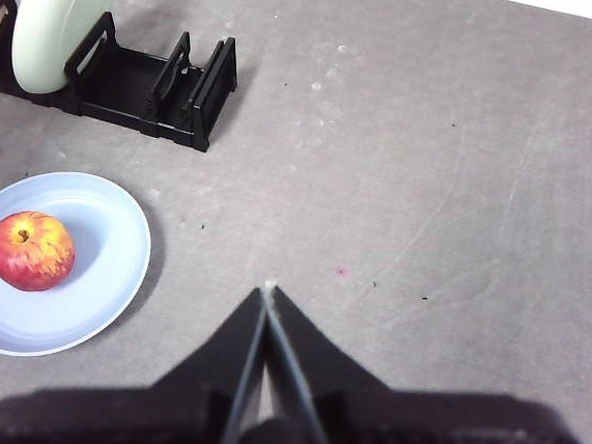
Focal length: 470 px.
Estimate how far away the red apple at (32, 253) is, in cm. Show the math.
Real size ≈ 7.6 cm
Opposite edges: (7, 216), (53, 285)
Apparent size = √((53 - 7)² + (285 - 216)²) = 83 px
Depth = focal length × real size / apparent size = 470 × 7.6 / 83 = 43.0 cm
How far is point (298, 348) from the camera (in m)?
0.09
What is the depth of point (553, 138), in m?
0.61
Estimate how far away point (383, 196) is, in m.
0.56
